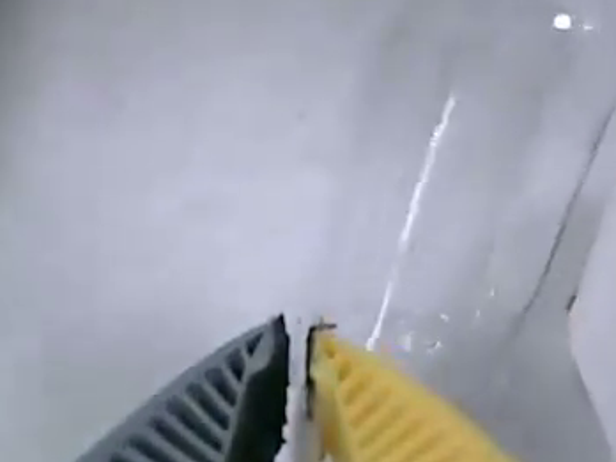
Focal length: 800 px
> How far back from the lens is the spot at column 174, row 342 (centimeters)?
About 23.0 centimeters from the camera.
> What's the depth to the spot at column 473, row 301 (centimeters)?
Somewhere near 21.6 centimeters.
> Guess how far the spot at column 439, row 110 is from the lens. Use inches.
Somewhere near 7.7 inches.
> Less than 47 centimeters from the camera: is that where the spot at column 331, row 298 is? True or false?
True.
